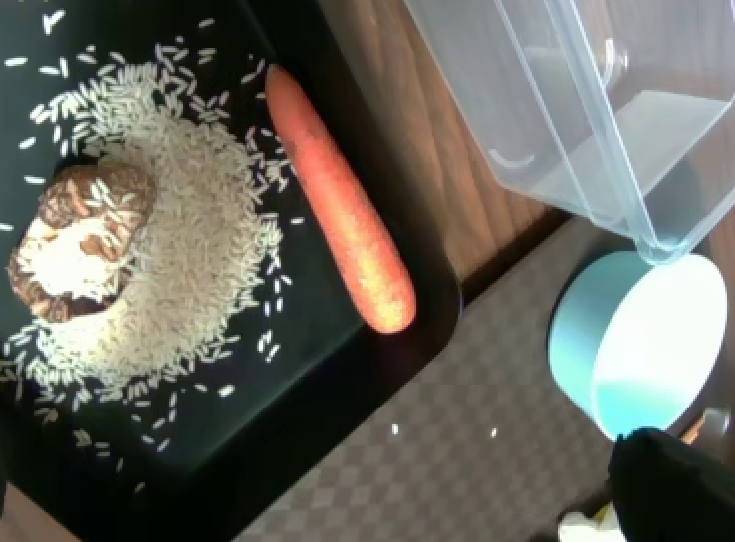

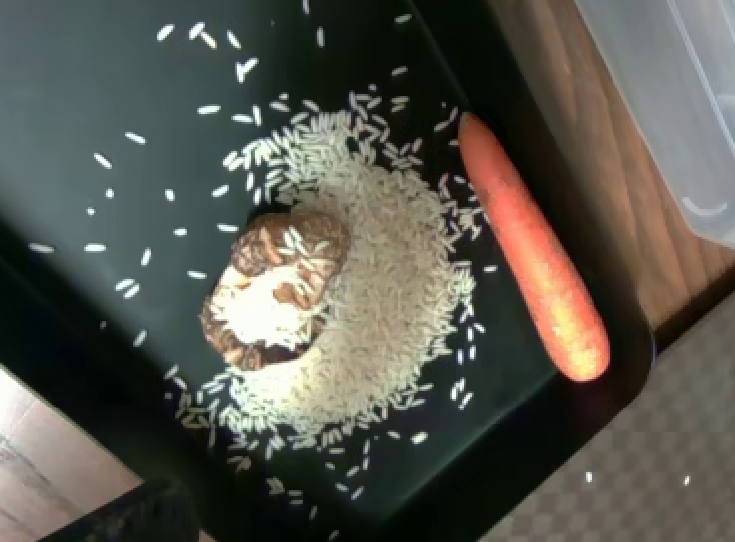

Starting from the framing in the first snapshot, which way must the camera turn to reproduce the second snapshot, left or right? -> left
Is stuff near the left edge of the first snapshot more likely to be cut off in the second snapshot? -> no
